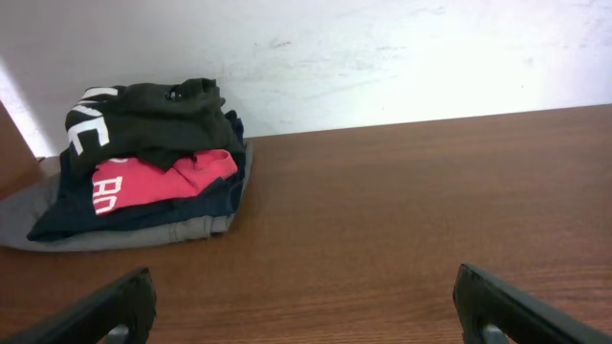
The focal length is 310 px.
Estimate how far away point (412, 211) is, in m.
0.382
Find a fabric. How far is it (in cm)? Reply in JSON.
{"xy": [132, 182], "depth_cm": 35.9}
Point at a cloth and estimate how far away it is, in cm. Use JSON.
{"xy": [26, 204], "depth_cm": 38.7}
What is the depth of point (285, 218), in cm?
39.3
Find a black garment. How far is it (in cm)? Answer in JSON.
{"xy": [151, 122], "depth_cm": 37.8}
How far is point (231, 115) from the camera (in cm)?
54.6
